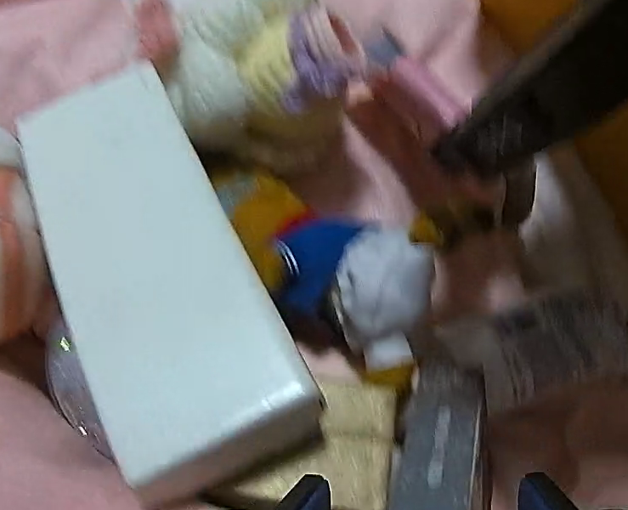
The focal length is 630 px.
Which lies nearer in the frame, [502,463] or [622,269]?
[502,463]

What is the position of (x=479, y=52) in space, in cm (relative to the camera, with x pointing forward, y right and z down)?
(34.4, 9.1, -11.9)

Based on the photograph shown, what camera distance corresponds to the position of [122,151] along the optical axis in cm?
21.7

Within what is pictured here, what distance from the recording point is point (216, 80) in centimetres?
23.2

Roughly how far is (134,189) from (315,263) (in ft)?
0.223

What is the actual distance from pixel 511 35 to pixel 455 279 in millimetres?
151

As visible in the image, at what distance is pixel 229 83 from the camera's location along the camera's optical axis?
233mm

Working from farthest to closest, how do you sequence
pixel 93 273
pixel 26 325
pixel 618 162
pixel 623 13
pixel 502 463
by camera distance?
1. pixel 618 162
2. pixel 502 463
3. pixel 26 325
4. pixel 93 273
5. pixel 623 13

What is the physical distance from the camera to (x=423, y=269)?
0.219 m

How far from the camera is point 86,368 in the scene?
0.175 metres

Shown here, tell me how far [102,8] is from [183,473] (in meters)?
0.267

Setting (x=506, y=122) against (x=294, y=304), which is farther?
(x=294, y=304)

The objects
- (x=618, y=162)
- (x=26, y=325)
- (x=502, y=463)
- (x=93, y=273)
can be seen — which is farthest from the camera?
(x=618, y=162)

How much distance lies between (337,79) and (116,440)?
0.148 m

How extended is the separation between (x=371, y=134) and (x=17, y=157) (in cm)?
15.8

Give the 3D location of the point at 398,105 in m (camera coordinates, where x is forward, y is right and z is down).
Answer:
(0.268, 0.035, -0.065)

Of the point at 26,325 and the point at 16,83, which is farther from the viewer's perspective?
the point at 16,83

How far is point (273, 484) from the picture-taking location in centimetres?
18.3

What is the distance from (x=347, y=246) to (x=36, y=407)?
0.128m

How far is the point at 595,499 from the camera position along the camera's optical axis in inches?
8.94

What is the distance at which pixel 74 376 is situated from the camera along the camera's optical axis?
0.204m

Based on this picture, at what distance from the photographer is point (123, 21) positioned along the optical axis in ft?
1.073

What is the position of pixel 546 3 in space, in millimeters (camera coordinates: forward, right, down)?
(272, 105, -123)
